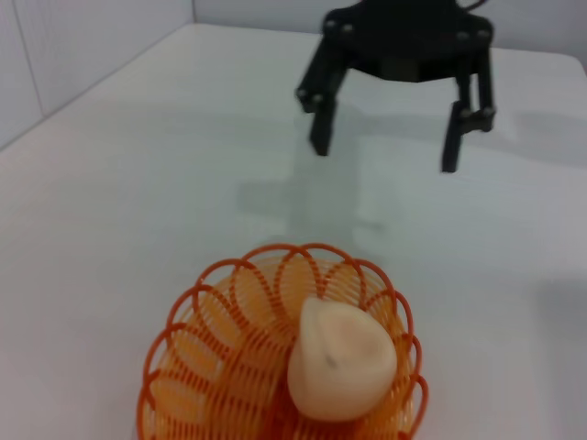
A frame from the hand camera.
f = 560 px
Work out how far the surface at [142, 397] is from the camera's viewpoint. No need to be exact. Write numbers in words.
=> Three hundred nine millimetres.
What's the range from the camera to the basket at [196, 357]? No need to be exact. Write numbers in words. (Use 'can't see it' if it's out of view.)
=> Three hundred forty-three millimetres.
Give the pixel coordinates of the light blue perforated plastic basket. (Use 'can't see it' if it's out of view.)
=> can't see it
